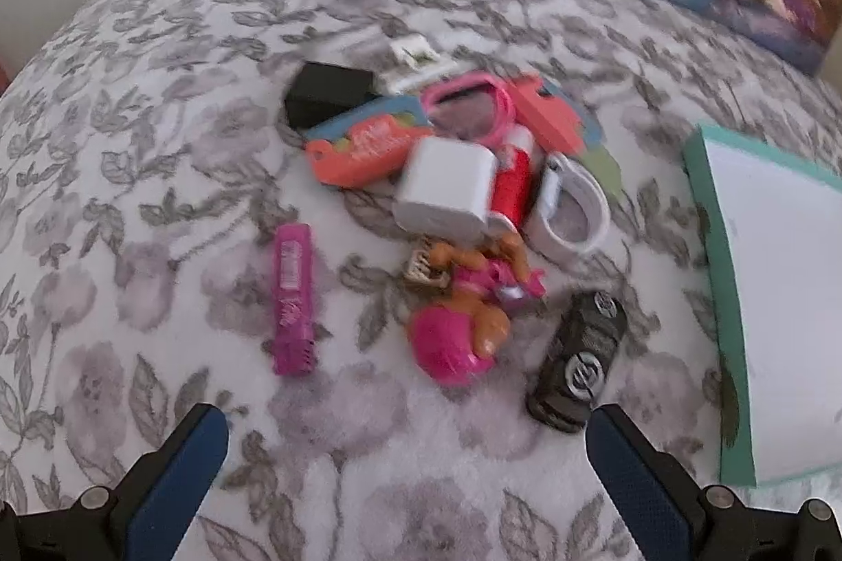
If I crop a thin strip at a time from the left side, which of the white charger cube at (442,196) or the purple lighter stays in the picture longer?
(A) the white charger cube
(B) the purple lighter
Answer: A
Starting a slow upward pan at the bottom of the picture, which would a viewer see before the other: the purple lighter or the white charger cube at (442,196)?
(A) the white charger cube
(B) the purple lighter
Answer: B
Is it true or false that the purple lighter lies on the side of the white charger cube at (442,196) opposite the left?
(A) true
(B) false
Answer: B
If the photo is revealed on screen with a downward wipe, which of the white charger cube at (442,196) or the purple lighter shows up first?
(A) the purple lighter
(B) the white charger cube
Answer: B
